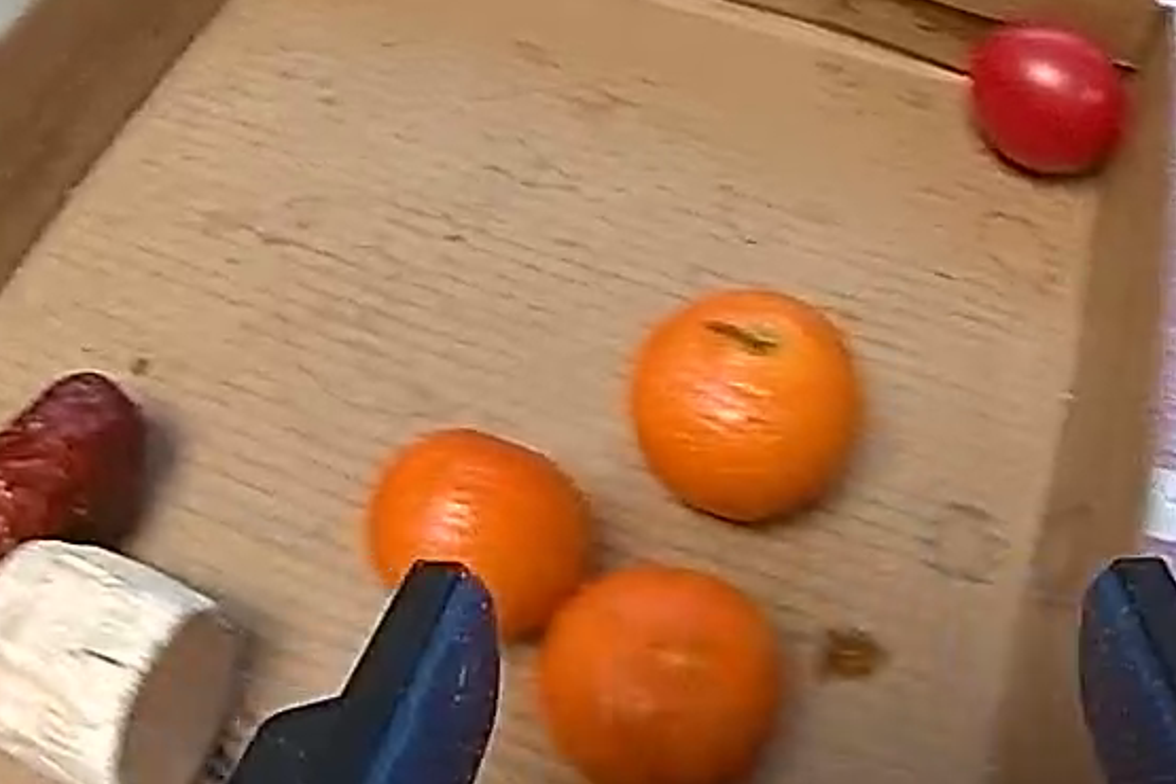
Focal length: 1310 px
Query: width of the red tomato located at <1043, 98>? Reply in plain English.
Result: Around 3.1 centimetres across.
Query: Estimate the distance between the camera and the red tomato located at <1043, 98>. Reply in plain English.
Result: It's 25.0 centimetres away.
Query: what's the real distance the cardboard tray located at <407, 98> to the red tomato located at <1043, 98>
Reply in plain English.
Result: It's about 12.7 centimetres.
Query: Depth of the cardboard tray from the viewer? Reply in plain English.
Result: I'd say 25.7 centimetres.
